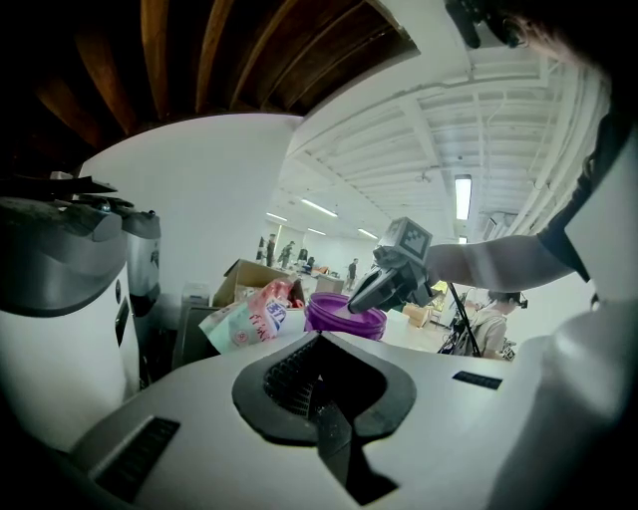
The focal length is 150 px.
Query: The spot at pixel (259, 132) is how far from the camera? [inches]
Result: 44.6 in.
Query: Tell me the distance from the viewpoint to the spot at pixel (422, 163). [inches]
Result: 62.8 in.
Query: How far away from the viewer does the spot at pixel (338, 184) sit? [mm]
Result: 2713 mm.
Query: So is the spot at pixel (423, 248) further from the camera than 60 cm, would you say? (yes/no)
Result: No.
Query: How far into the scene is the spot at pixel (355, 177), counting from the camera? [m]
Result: 2.537 m.
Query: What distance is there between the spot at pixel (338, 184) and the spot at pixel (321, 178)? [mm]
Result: 353 mm.
